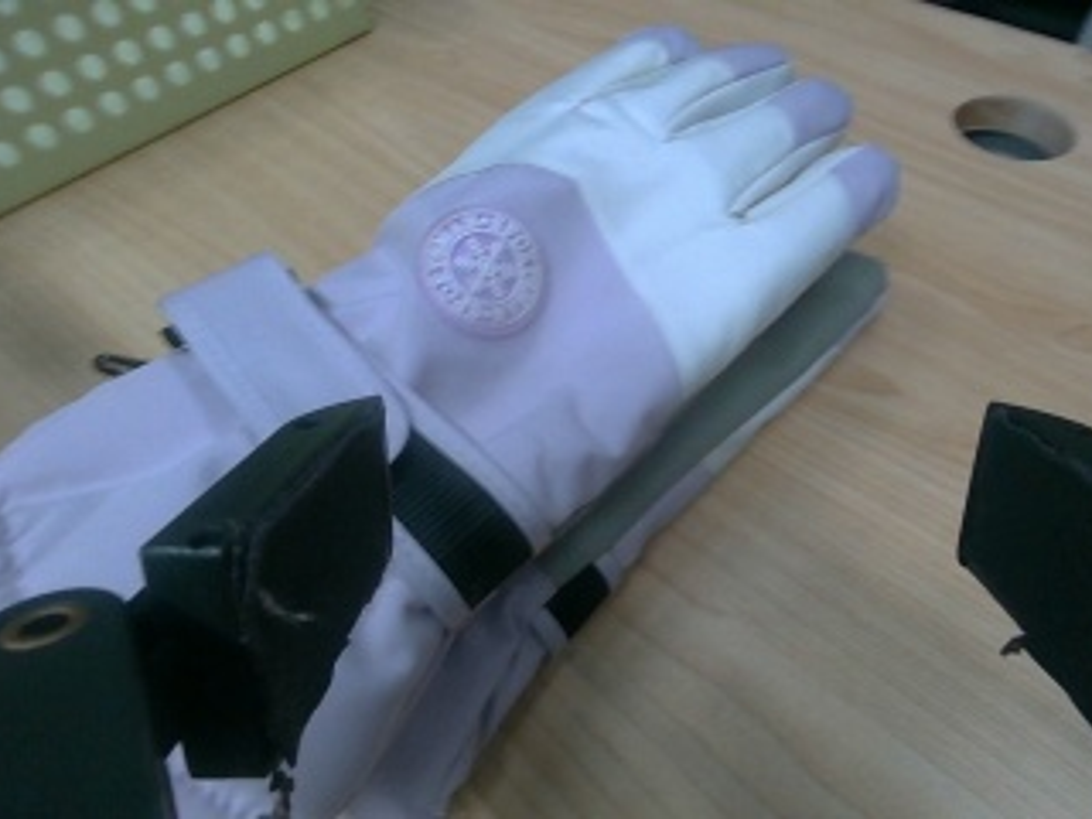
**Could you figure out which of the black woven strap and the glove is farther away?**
the glove

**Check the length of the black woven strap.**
0.031 m

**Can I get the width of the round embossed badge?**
0.027 m

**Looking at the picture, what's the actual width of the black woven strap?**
0.015 m

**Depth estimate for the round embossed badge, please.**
0.162 m

